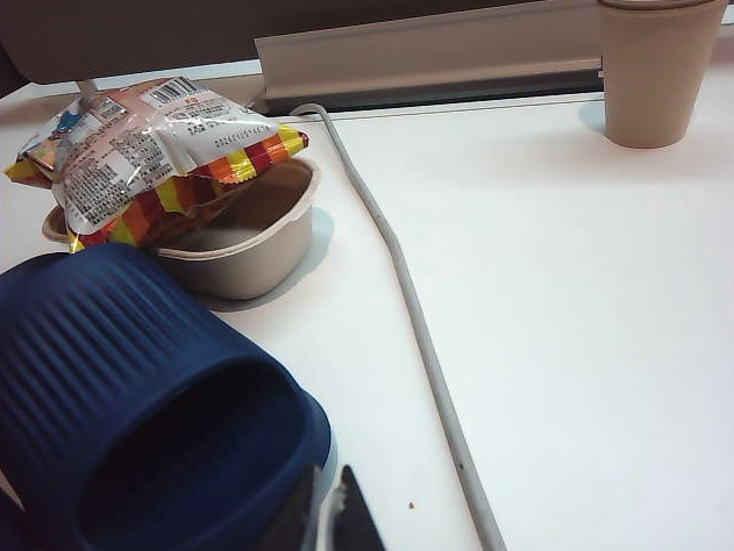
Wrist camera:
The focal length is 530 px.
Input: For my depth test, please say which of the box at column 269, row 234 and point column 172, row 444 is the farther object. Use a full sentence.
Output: Comparing how far the box at column 269, row 234 and point column 172, row 444 are from the camera, the farther is the box at column 269, row 234.
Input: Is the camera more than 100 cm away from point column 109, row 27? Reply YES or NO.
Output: NO
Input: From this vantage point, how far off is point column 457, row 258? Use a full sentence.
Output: Along the camera's viewing axis, point column 457, row 258 is 31.5 cm out.
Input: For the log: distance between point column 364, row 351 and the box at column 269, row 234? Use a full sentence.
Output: Between point column 364, row 351 and the box at column 269, row 234, the distance is 8.3 cm.
